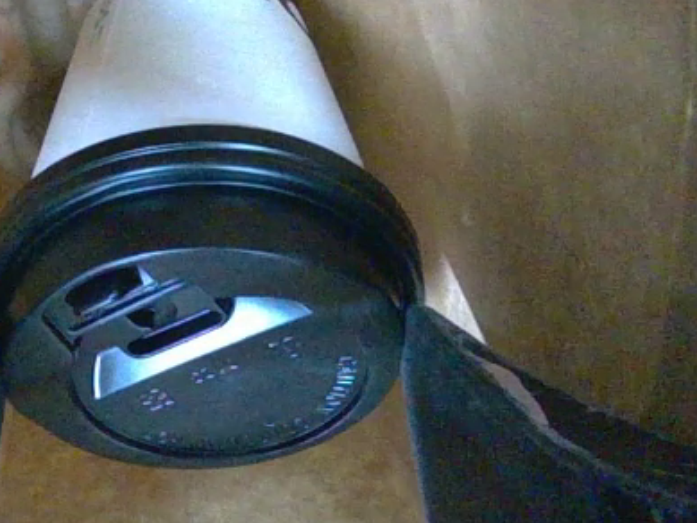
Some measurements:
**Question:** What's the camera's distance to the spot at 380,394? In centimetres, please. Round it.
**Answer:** Looks like 14cm.

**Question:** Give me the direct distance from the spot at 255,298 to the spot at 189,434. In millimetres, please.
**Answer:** Roughly 35mm.

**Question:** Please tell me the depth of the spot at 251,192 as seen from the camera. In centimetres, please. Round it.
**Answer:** Approximately 12cm.

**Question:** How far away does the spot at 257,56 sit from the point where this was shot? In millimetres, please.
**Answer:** Its depth is about 156mm.

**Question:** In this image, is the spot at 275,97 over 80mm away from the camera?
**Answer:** Yes.

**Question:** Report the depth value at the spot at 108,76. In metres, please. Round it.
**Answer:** Its depth is about 0.15m.

